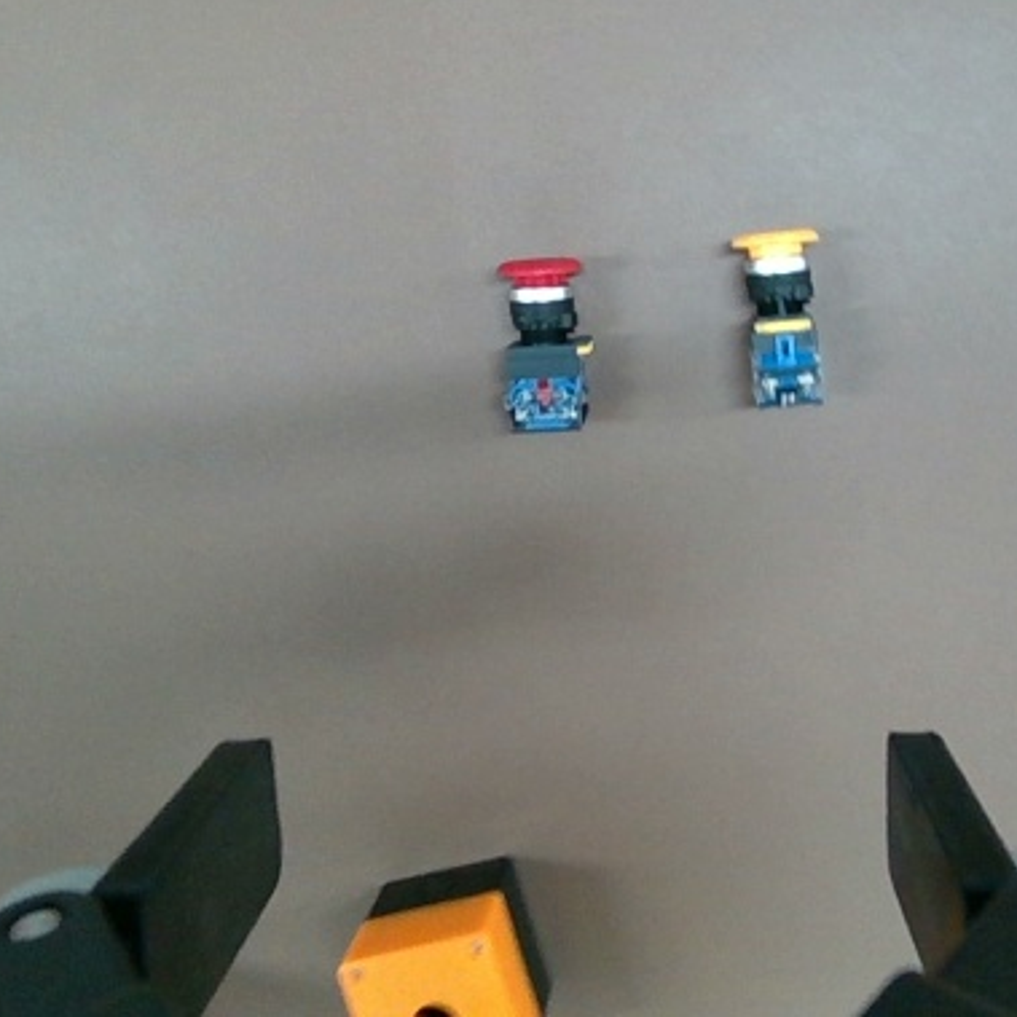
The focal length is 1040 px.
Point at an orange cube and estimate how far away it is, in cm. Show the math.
Pixel: (446, 959)
Opposite edges: (352, 936), (535, 936)
Apparent size = 535 - 352 = 183 px
Real size: about 8.8 cm
Distance from the camera = focal length * real size / apparent size = 1040 * 8.8 / 183 = 50.0 cm
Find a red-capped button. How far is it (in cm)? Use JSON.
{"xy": [546, 339], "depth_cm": 47.3}
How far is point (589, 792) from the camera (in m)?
0.519
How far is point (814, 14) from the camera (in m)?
0.471
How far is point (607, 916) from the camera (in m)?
0.527
